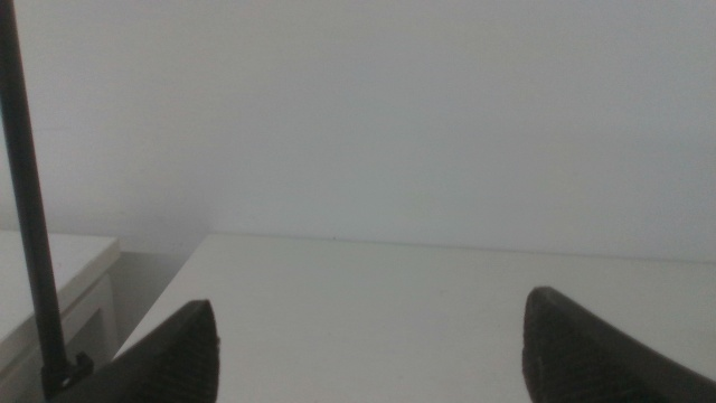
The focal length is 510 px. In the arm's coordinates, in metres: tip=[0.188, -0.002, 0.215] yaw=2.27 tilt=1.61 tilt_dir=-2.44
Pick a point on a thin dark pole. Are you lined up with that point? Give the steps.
Thin dark pole: pixel (28, 202)
Going straight down, the gripper lands: below the picture
Offset right in the picture ≈ -0.252 m
Offset up in the picture ≈ 0.267 m
Picture right, in the arm's axes = (cos(yaw), sin(yaw)) = (cos(2.27), sin(2.27)) = (-0.644, 0.765)
Picture up, in the arm's axes = (-sin(yaw), cos(yaw)) = (-0.765, -0.644)
Move = offset right · picture right + offset up · picture up = -0.252 · (-0.644, 0.765) + 0.267 · (-0.765, -0.644) = (-0.042, -0.365) m
Target = tip + move = (0.188, -0.002) + (-0.042, -0.365) = (0.146, -0.367) m
Length of the move = √((-0.042)² + (-0.365)²) = 0.367 m
Lined up (within 0.02 m)? 0.367 ≥ 0.02, so no
